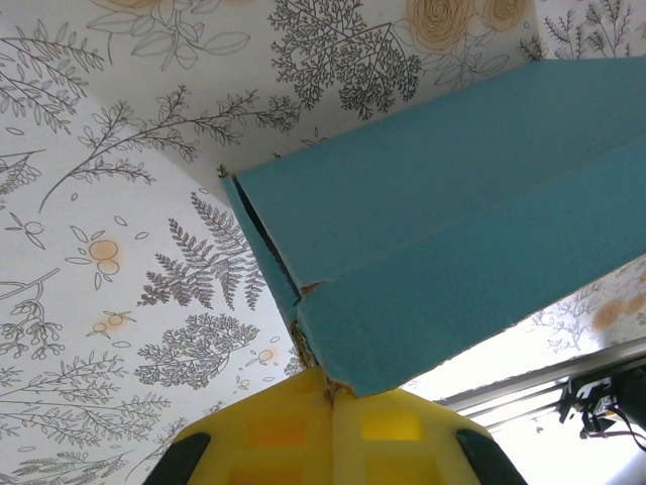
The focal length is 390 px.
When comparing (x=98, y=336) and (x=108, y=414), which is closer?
(x=98, y=336)

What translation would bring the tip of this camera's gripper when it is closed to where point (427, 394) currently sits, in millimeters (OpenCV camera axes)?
(89, 102, 258)

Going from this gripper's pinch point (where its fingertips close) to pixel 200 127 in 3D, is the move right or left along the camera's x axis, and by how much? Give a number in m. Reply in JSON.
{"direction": "left", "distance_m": 0.062}

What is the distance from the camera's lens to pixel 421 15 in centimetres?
20.0

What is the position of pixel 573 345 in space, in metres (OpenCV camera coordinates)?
(0.257, 0.106, 0.405)

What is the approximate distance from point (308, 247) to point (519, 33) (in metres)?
0.200

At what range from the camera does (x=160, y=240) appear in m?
0.205

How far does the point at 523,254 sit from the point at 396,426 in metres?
0.053

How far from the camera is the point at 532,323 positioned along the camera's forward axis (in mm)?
360

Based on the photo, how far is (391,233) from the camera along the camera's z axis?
0.109 metres

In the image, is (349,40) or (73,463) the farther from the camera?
(73,463)

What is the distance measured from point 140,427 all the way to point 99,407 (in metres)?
0.032

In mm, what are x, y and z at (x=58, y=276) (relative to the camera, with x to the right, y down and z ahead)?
(-134, 17, 195)

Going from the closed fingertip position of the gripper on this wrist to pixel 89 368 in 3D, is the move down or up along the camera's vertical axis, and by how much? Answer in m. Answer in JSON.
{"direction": "down", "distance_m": 0.037}

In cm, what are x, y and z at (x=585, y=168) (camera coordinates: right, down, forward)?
(7.5, -2.2, 11.2)

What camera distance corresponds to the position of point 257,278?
0.236 metres

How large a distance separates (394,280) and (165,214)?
146 mm

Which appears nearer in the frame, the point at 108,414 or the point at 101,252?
the point at 101,252

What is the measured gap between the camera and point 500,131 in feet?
0.497

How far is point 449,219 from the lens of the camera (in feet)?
0.351

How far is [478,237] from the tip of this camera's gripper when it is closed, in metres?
0.052

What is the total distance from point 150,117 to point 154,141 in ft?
0.036

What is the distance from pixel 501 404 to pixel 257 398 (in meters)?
0.406

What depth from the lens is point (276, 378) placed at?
0.912 ft

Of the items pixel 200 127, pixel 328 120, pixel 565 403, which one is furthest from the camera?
pixel 565 403

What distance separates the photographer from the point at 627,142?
11.8cm

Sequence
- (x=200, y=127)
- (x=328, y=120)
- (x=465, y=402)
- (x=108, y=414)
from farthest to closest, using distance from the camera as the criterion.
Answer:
1. (x=465, y=402)
2. (x=108, y=414)
3. (x=328, y=120)
4. (x=200, y=127)
